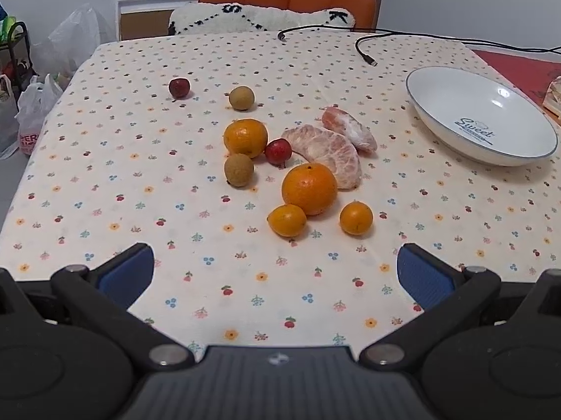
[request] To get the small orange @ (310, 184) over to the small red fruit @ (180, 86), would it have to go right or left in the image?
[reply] left
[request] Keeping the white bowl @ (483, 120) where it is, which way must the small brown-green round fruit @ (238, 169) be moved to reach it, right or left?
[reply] right
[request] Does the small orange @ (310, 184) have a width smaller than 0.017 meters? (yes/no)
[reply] No.
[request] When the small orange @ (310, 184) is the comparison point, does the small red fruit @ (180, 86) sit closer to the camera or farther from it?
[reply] farther
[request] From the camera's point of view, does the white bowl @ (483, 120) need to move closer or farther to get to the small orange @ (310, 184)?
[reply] closer
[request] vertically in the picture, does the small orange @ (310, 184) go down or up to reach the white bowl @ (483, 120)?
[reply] up
